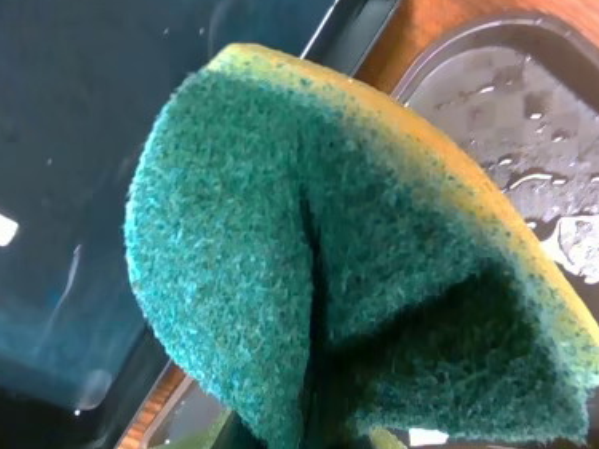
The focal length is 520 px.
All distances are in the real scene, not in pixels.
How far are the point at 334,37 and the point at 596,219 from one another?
0.155 m

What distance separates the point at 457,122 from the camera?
21.8cm

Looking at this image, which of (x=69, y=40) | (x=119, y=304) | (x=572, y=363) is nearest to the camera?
(x=572, y=363)

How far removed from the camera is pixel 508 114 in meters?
0.219

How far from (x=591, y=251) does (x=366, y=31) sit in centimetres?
16.7

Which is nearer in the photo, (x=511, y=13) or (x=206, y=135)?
(x=206, y=135)

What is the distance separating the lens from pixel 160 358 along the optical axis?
21.8cm

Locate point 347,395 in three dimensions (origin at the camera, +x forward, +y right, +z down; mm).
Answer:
(70, 6, 23)

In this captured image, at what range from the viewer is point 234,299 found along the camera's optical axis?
0.070m

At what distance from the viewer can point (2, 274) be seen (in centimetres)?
22.5

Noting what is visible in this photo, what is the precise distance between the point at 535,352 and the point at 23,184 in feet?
0.672

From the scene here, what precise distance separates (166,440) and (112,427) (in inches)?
1.82

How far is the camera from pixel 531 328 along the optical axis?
0.208ft

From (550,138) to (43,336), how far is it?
246 mm

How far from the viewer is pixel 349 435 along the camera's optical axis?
6.9cm

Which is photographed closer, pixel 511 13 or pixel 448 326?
pixel 448 326

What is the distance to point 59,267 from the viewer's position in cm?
22.6

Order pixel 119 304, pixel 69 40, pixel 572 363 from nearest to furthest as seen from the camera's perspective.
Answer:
pixel 572 363, pixel 69 40, pixel 119 304

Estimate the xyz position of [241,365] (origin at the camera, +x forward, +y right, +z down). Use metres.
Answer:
(0.070, -0.008, 0.019)

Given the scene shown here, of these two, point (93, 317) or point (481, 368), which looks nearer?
point (481, 368)

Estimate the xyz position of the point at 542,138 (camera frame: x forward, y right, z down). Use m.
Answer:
(0.225, 0.106, -0.038)

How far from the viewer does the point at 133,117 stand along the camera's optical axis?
202 millimetres
